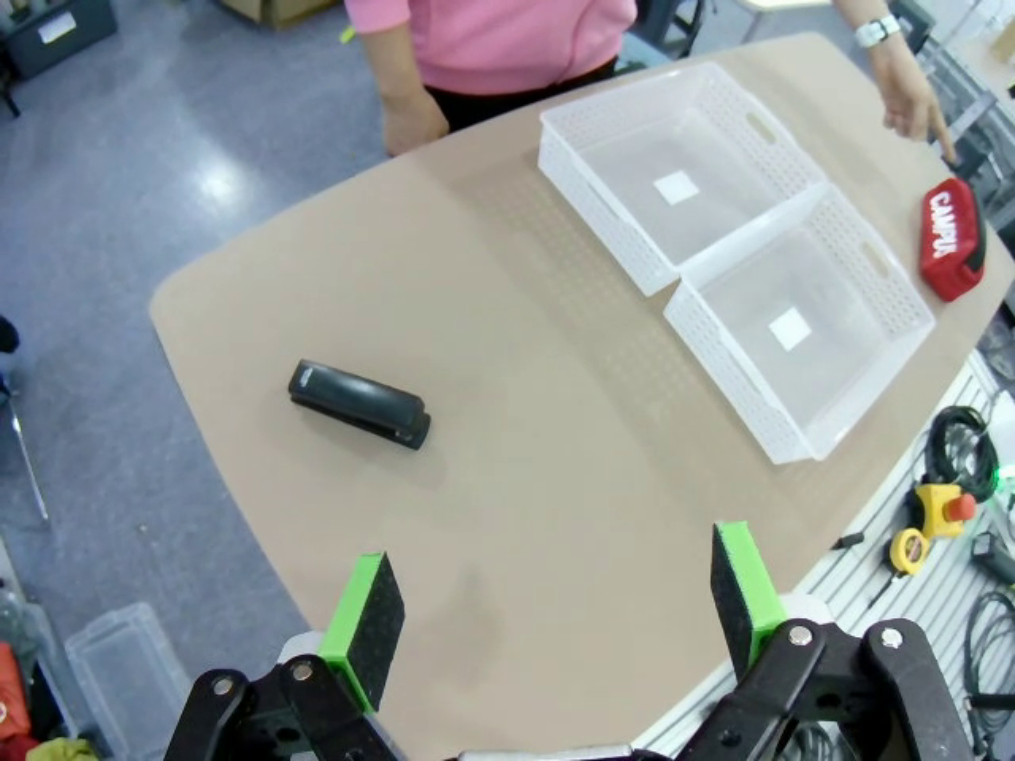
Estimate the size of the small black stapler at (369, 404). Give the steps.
Actual size ≈ 11.9 cm
Opposite edges: (294, 375), (429, 428)
Size in the image = √((429 - 294)² + (428 - 375)²) = 145 px
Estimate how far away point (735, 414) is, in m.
0.54
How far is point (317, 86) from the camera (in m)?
1.73
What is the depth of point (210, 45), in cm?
176.1
